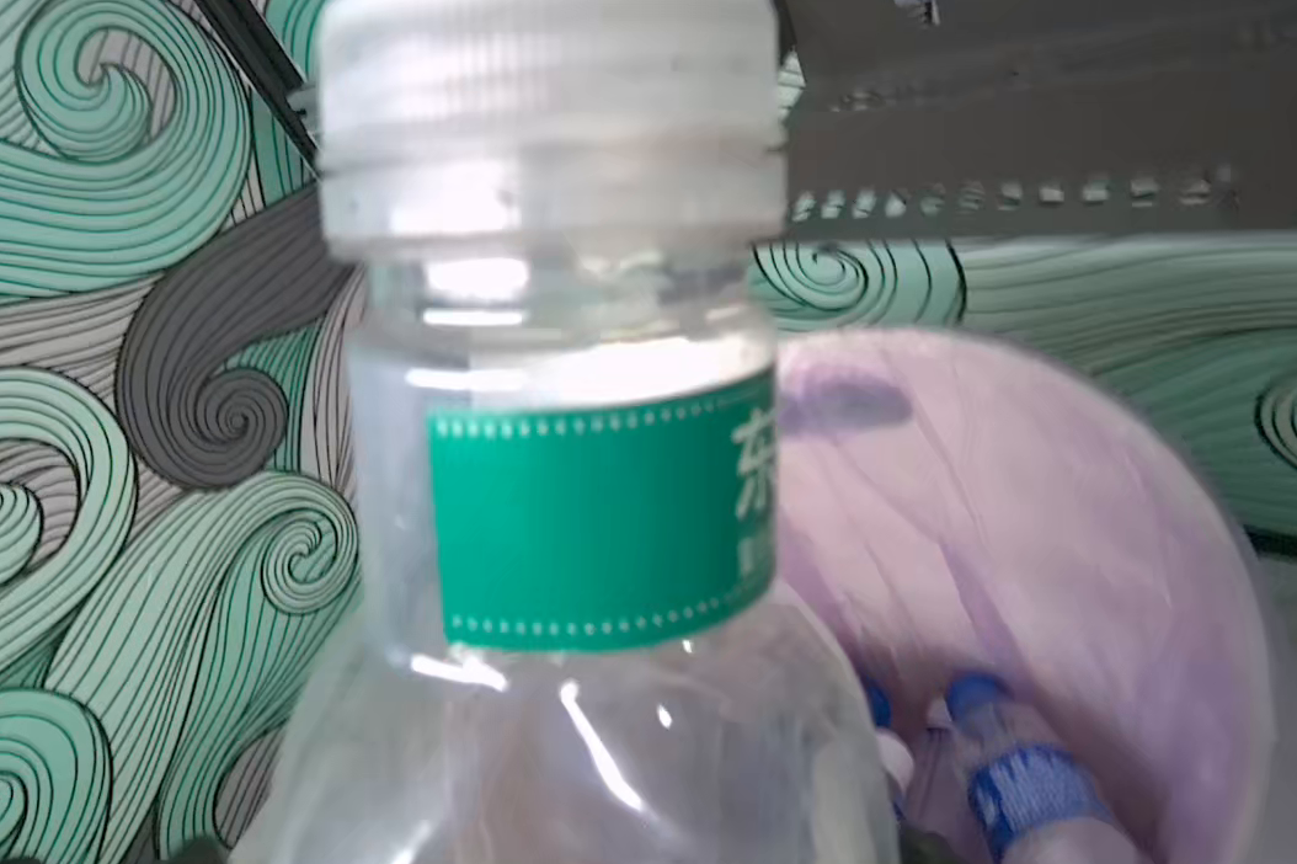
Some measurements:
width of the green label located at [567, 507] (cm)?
Approx. 2.1 centimeters

